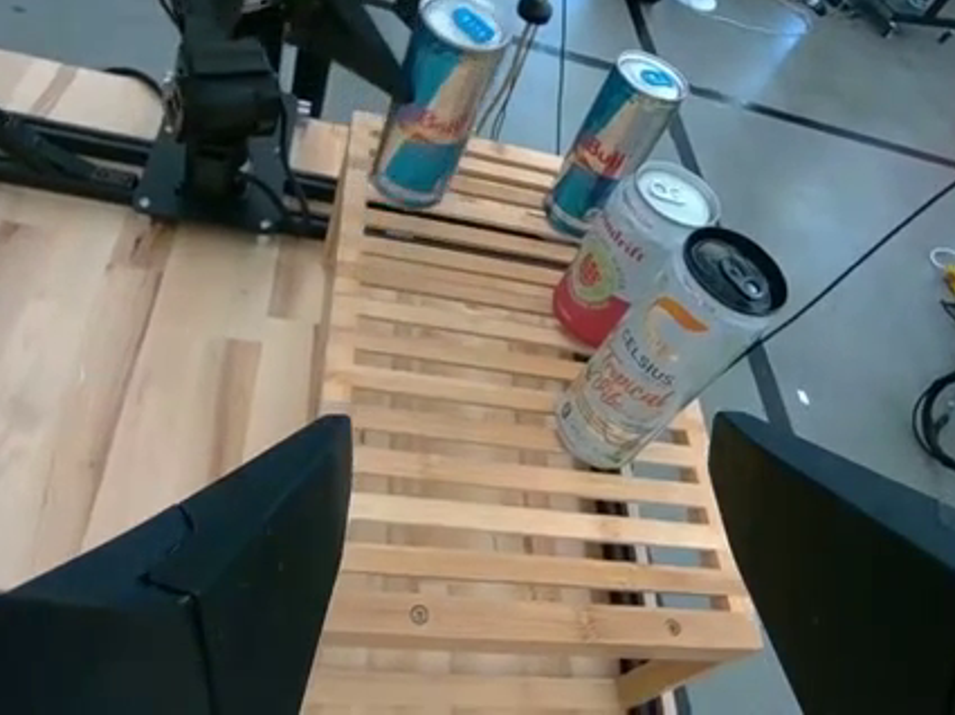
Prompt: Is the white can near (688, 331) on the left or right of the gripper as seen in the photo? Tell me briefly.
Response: Confirmed: right.

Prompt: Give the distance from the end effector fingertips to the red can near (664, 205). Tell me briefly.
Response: My estimate: 33.6 cm.

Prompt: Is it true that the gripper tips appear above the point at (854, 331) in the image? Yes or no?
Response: No.

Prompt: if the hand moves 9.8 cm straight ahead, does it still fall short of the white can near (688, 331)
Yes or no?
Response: yes

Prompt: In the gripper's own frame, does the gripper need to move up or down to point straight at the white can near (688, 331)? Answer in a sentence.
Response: Go down.

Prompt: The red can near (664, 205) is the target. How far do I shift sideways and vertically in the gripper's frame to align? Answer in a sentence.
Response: It's 10.1 cm right and 3.4 cm down.

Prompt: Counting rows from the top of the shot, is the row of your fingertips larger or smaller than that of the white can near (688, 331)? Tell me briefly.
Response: The row number is larger for the fingertips.

